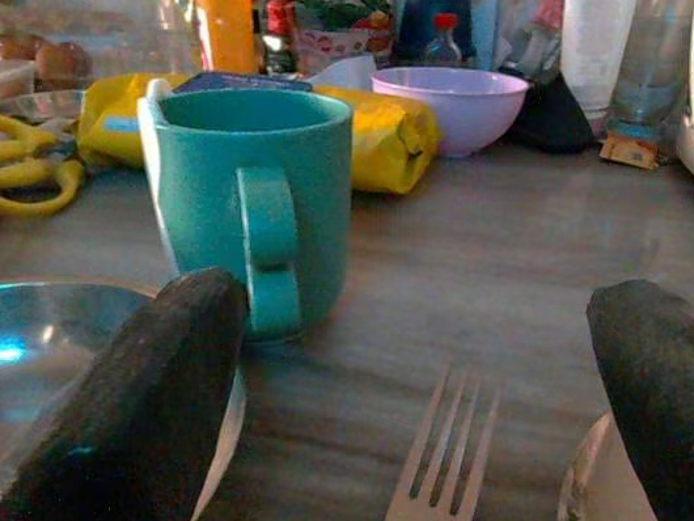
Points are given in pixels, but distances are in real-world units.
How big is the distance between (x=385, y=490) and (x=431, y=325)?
3.78 inches

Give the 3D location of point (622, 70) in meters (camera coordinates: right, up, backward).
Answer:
(0.274, 0.190, -0.518)

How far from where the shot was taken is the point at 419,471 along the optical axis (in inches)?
6.40

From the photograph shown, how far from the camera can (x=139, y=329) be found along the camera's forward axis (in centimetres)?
7.3

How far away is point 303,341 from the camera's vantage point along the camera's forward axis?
226mm

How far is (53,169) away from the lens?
35.5 centimetres

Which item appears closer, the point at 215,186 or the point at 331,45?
the point at 215,186

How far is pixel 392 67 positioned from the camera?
1.847 feet

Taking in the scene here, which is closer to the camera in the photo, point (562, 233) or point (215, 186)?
point (215, 186)

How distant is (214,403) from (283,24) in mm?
515

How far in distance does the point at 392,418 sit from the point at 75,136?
1.041 feet

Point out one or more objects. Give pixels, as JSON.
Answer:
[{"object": "spoon", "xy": [608, 520]}]

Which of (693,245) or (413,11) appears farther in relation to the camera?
(413,11)

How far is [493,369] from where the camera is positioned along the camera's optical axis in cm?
21.1

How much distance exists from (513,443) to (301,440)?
2.78 inches

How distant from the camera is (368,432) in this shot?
0.586 ft

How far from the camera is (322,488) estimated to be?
157 millimetres

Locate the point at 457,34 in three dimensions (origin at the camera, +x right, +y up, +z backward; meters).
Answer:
(0.119, 0.243, -0.567)
